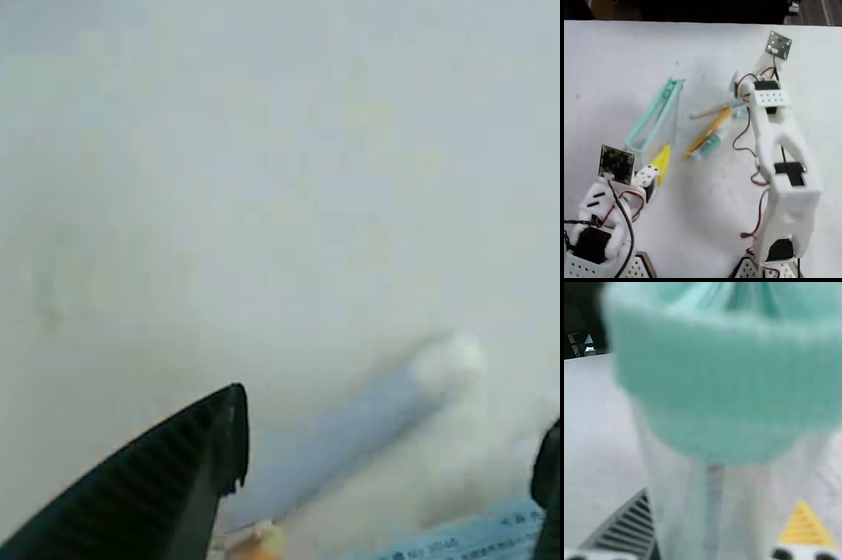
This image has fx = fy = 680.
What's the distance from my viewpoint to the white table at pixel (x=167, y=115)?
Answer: 20.3 cm.
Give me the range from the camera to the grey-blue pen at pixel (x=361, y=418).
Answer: 16.9 cm.
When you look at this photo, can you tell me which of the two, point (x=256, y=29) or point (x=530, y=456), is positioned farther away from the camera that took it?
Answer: Point (x=256, y=29).
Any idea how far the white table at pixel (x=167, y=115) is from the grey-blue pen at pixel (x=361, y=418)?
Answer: 10.5 cm.
